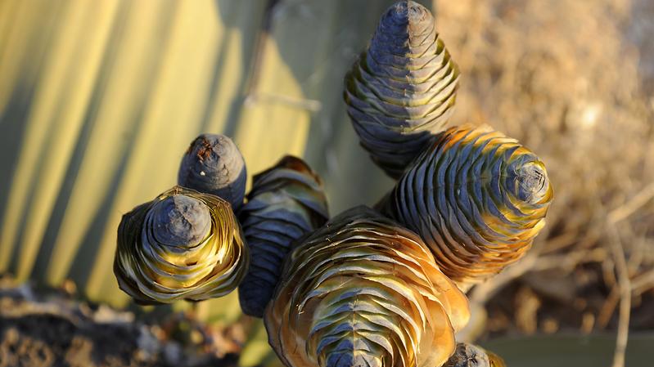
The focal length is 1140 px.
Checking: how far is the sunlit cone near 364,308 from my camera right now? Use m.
0.259 meters

